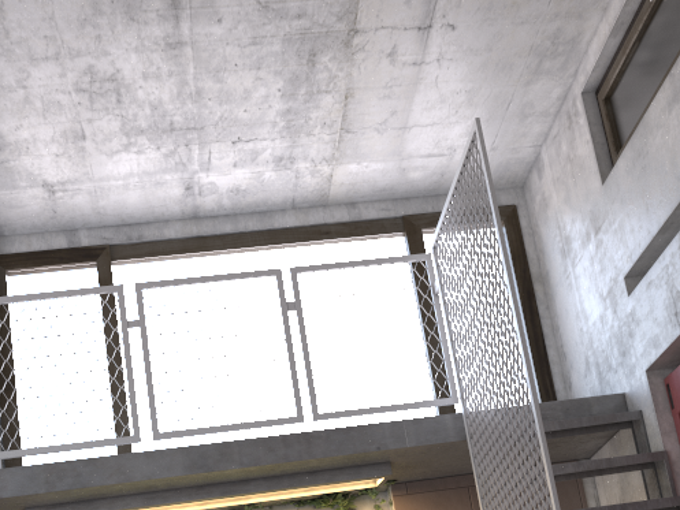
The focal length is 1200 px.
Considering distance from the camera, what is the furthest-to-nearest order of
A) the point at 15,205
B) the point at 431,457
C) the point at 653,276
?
the point at 15,205
the point at 431,457
the point at 653,276

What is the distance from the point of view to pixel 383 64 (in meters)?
6.93

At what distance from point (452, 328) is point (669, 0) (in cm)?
200

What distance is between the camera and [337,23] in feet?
21.4

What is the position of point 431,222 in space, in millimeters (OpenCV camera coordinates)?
(628, -214, 8349)

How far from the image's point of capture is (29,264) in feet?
26.1

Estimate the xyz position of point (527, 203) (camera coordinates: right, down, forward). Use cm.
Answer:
(130, -35, 847)

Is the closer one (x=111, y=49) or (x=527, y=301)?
(x=111, y=49)

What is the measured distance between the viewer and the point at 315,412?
664cm

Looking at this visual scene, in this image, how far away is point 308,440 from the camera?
21.6ft

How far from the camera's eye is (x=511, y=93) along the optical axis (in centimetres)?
740

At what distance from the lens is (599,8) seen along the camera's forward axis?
6.76 m

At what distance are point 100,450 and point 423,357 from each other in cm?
218

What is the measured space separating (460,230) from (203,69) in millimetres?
1648

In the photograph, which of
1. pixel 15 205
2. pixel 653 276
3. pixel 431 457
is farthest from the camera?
pixel 15 205

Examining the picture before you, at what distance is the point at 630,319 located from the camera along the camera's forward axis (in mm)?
6711

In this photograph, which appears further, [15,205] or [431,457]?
[15,205]

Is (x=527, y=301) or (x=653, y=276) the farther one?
(x=527, y=301)

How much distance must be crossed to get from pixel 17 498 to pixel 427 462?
2.34m

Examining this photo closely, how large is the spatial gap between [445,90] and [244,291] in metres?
1.90

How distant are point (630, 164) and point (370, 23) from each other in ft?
5.14

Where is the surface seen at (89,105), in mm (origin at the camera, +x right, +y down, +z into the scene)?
(-1372, -798, 6849)

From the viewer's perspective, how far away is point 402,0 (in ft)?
21.1
